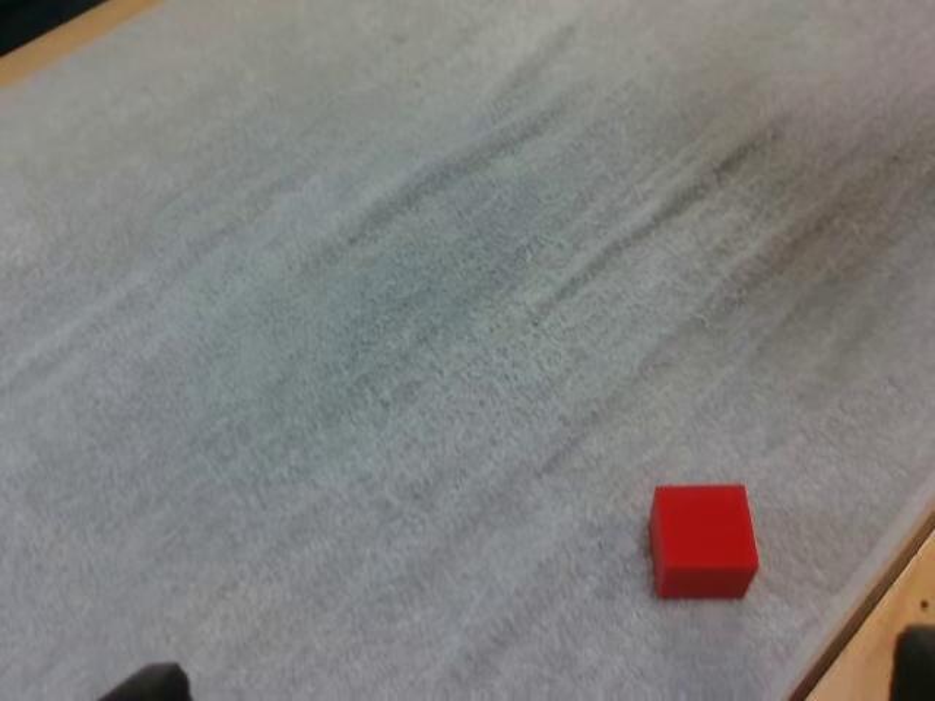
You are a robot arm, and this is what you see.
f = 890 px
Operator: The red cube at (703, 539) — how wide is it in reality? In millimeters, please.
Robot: 44 millimeters
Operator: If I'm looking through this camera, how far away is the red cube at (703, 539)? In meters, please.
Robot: 0.368 meters
